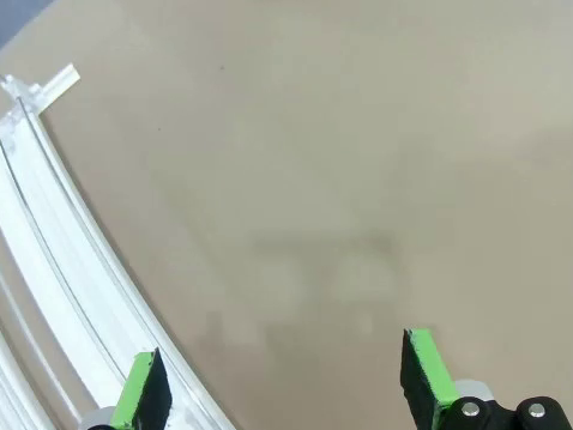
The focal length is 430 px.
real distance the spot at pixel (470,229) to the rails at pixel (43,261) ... 267 mm
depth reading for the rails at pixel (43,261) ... 254 mm
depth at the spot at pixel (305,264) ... 243 mm
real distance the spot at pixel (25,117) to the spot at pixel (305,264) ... 222 mm
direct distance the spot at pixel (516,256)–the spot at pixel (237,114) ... 188 mm
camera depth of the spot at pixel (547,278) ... 227 mm
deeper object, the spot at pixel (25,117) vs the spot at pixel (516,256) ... the spot at pixel (25,117)
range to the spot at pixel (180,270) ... 250 mm
